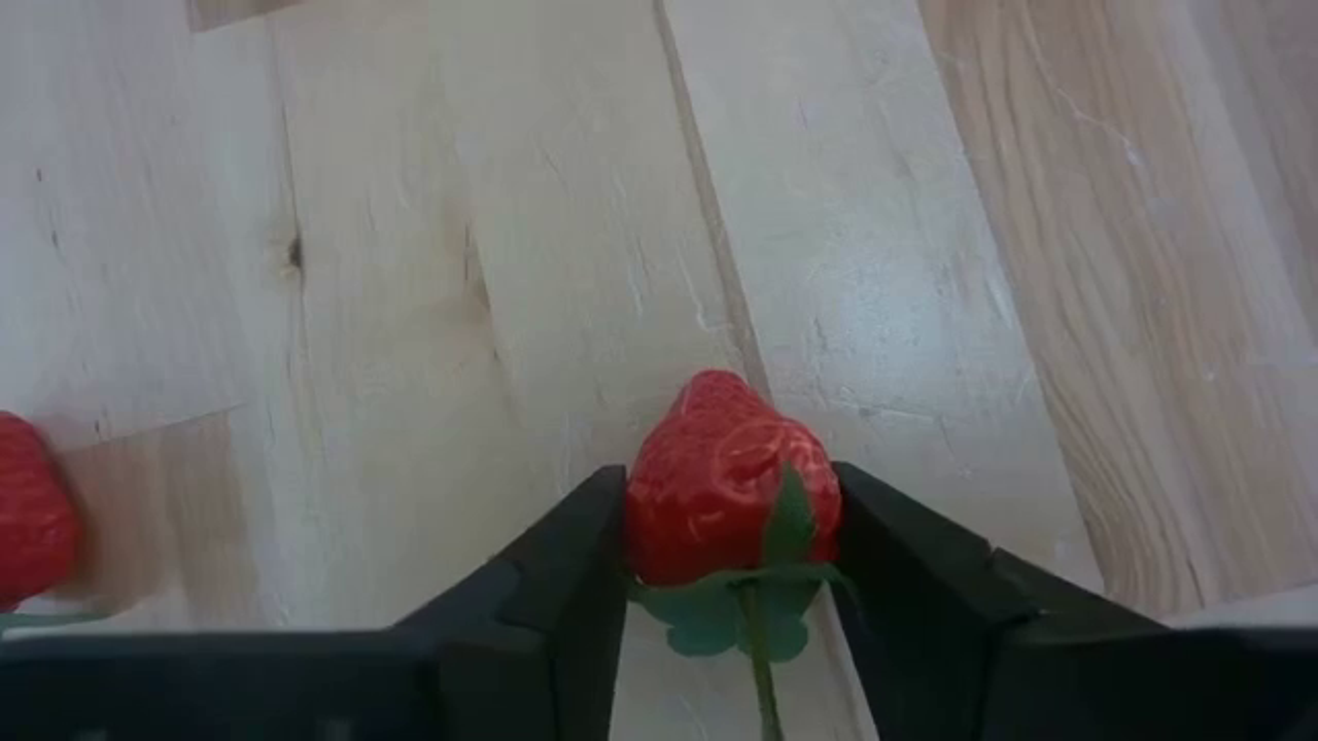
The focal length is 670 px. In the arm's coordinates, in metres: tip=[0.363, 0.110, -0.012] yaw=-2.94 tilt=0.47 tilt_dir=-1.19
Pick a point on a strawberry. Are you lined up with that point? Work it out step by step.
Strawberry: pixel (725, 490)
Where the gripper would land: (727, 488)
Gap right in the picture ≈ 0.000 m
Gap up in the picture ≈ 0.002 m
Picture right, in the arm's axes = (cos(yaw), sin(yaw)) = (cos(-2.94), sin(-2.94)) = (-0.980, -0.200)
Picture up, in the arm's axes = (-sin(yaw), cos(yaw)) = (0.200, -0.980)
Move = gap right × picture right + gap up × picture up = 0.000 × (-0.980, -0.200) + 0.002 × (0.200, -0.980) = (0.000, -0.002) m
Target = tip + move = (0.363, 0.110) + (0.000, -0.002) = (0.363, 0.108) m
Length of the move = √(0.000² + (-0.002)²) = 0.002 m
Lined up (within 0.02 m)? 0.002 < 0.02, so yes
